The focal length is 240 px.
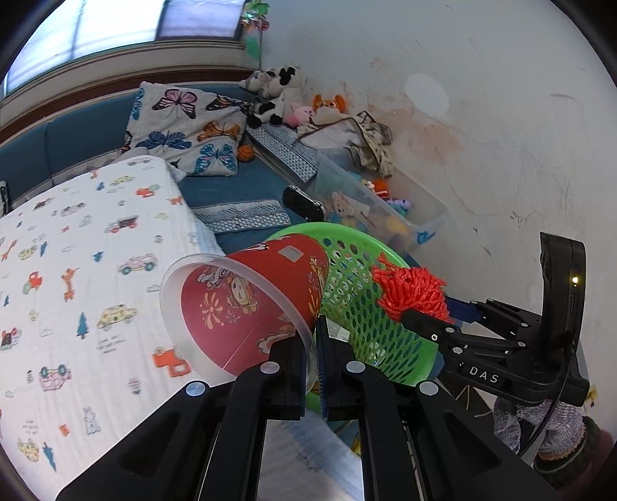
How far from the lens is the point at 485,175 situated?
0.585 m

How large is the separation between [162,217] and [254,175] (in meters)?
0.786

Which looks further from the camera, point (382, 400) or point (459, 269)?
point (459, 269)

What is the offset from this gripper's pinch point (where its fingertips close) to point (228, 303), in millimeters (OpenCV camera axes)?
(-48, -10, 6)

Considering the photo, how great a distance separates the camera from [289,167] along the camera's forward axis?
3.089 ft

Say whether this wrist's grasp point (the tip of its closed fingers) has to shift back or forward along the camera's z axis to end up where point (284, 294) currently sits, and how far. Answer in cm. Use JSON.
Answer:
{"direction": "back", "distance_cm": 3.9}

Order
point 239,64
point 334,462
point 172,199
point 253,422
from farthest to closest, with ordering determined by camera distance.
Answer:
1. point 239,64
2. point 172,199
3. point 334,462
4. point 253,422

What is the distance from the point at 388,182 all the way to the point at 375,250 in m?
0.614

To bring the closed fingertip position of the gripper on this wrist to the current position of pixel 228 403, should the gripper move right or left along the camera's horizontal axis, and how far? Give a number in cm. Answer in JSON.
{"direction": "left", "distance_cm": 2.3}

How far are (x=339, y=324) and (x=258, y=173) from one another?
824mm

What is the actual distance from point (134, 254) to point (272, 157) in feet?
3.004

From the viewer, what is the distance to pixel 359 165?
2.876 feet

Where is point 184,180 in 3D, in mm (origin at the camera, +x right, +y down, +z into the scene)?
(-514, -344, 855)

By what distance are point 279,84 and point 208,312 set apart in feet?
3.995

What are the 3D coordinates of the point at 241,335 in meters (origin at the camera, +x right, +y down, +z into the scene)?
(-0.041, 0.045, 0.137)

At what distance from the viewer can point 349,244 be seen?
376 millimetres

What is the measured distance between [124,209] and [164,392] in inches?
10.97

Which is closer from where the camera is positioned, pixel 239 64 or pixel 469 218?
pixel 469 218

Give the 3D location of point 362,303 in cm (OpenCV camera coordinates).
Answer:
(10.0, 7.6, 42.7)

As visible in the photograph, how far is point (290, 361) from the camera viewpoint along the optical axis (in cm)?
8.5

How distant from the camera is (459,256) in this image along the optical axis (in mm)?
750

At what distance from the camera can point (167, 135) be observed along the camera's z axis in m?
0.787

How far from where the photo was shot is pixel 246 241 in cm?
71.7

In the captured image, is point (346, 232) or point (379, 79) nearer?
point (346, 232)

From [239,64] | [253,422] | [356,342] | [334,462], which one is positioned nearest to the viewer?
[253,422]

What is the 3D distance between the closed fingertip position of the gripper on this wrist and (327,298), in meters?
0.335

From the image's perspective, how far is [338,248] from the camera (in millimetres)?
382
